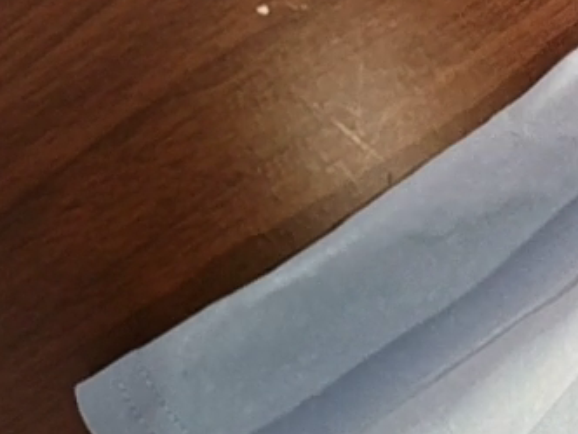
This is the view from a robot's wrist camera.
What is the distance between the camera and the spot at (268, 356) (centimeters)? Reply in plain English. Close to 14.7 centimeters.
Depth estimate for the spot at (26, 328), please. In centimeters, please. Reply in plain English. Depth: 14.3 centimeters.
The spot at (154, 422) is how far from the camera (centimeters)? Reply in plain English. It's about 14.3 centimeters away.
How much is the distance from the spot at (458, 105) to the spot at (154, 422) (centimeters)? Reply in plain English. About 11.8 centimeters.
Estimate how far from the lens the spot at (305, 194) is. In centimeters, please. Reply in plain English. Approximately 15.1 centimeters.
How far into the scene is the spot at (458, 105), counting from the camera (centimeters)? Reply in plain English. I'd estimate 15.5 centimeters.
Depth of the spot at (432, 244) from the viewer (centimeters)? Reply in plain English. Maybe 15.3 centimeters.
